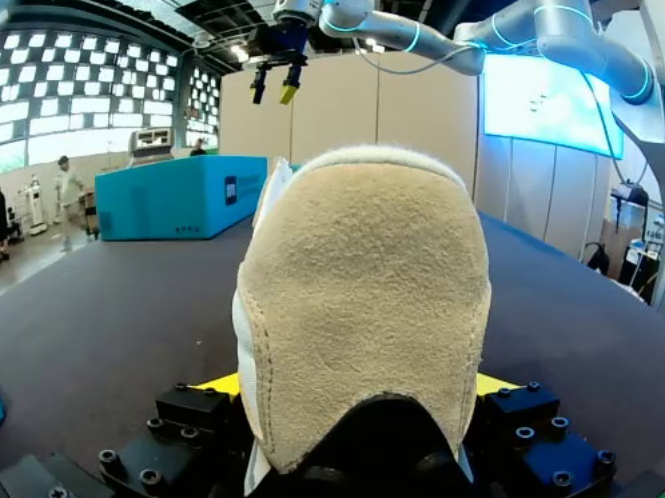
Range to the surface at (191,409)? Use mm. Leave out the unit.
59
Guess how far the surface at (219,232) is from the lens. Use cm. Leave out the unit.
48.6
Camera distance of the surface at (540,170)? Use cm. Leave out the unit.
188.8
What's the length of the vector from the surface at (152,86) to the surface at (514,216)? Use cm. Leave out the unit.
725.7
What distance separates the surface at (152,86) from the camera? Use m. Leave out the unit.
4.726
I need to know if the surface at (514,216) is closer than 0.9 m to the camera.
no
